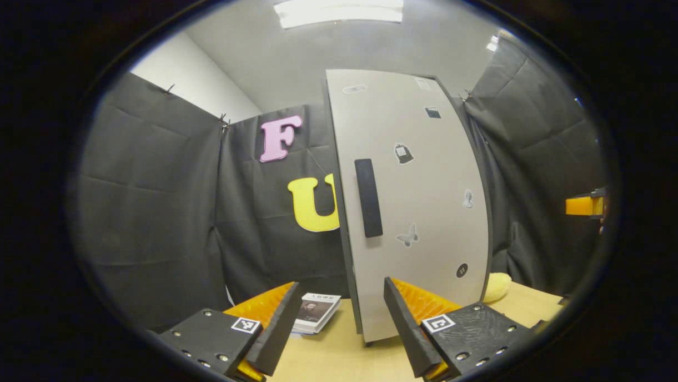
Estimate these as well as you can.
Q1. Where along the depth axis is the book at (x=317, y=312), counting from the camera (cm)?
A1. 51 centimeters

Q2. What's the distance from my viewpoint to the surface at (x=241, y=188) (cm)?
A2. 97 centimeters

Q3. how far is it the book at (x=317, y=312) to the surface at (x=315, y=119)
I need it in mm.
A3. 1178 millimeters

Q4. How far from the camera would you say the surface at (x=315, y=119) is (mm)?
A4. 1067 millimeters

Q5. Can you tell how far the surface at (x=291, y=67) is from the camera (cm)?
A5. 161 centimeters

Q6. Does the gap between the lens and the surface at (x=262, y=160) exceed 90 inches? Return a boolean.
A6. false

